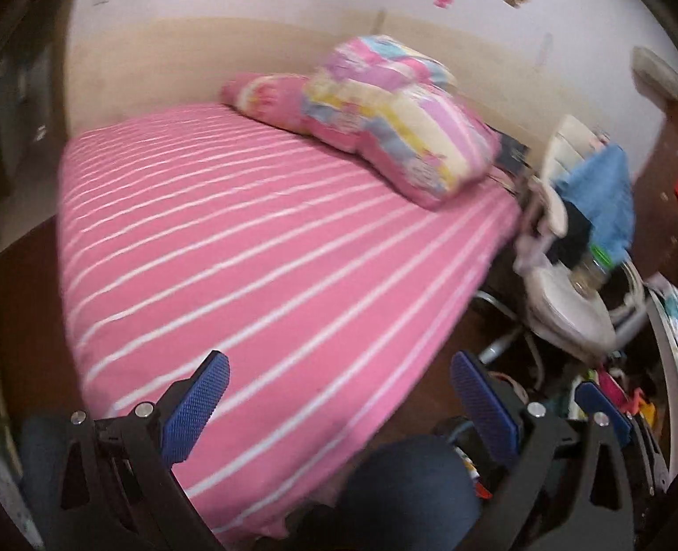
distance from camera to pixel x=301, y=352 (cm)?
Approximately 34.8cm.
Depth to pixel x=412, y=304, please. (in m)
About 0.474m from the camera.
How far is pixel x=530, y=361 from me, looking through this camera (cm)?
Maybe 102.4cm.
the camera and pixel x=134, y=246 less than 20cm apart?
no
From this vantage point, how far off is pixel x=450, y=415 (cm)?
I'd say 82.3cm.
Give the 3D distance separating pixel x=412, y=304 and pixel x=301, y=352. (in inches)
Looks like 8.9in.
